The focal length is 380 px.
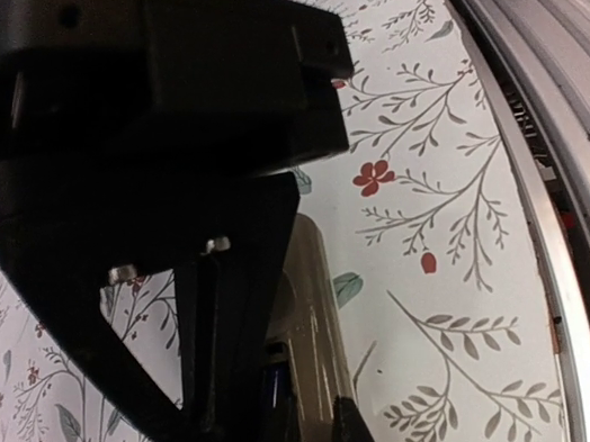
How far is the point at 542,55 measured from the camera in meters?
0.16

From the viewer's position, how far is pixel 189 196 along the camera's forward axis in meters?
0.07

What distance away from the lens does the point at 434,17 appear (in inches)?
8.50

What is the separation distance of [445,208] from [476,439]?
0.08 m

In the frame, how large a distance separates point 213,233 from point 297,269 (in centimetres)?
5.1

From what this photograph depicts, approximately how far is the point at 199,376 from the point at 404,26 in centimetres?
23.4

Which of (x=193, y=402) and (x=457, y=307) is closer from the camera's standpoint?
(x=193, y=402)

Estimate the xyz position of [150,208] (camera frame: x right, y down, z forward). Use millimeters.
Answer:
(-26, -2, 65)

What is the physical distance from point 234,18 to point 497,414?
115 millimetres

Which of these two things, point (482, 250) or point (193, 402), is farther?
point (482, 250)

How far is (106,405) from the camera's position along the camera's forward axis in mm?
153

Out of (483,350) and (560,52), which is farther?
(560,52)

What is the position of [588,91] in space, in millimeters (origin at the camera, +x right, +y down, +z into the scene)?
(134, -60, 133)

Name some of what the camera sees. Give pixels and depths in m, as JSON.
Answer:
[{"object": "remote control", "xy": [316, 314], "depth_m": 0.113}]

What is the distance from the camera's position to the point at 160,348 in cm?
15.9

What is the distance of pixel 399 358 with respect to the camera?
0.373 ft

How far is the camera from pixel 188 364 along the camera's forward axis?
94 millimetres

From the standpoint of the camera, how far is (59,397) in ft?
0.56
